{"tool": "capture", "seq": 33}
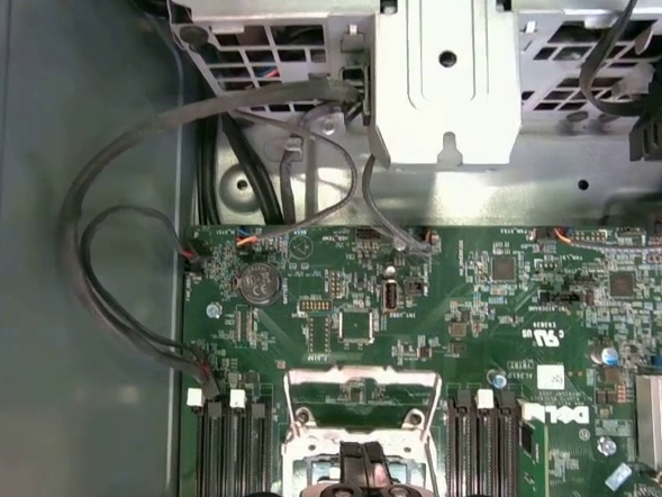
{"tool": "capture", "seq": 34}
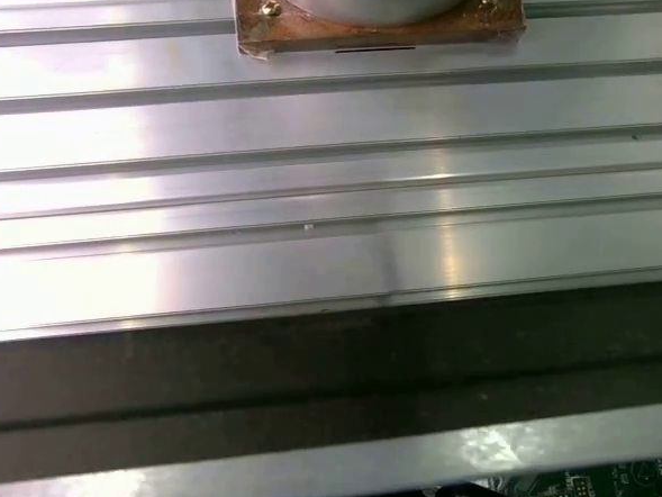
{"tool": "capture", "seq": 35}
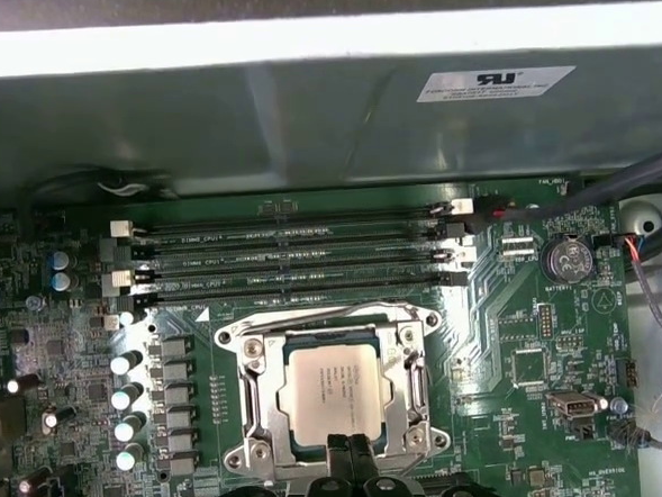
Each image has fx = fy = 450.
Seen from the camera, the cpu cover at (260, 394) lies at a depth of 19 cm.
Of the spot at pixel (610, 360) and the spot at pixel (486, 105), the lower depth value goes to the spot at pixel (486, 105).
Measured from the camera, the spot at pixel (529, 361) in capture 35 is 21 cm away.
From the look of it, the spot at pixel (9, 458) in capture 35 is 19 cm from the camera.
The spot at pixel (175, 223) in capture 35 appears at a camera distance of 20 cm.
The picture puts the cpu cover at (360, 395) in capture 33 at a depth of 22 cm.
